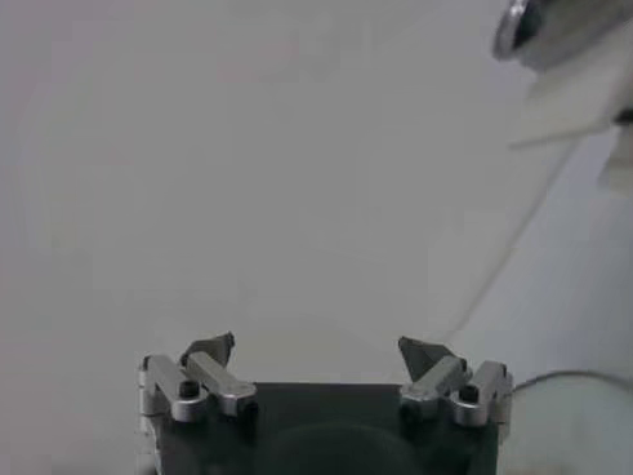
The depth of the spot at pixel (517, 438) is 38.7cm.
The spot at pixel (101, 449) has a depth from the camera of 63.8cm.
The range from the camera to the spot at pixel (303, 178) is 57.6cm.
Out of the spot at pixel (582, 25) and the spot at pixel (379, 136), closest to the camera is the spot at pixel (582, 25).
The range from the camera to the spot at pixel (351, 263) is 59.4cm.
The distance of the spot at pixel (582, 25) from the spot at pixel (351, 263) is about 43.7cm.
